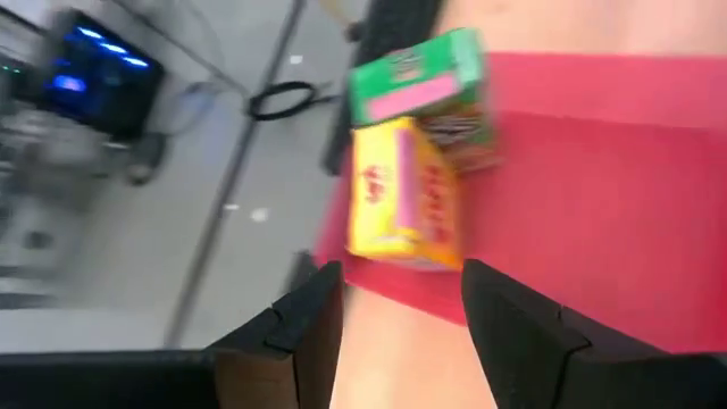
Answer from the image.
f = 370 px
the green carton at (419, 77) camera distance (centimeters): 20.8
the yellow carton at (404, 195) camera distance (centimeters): 19.2
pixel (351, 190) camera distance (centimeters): 29.7
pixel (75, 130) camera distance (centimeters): 227.6
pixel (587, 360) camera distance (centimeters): 5.5
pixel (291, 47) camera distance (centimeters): 171.7
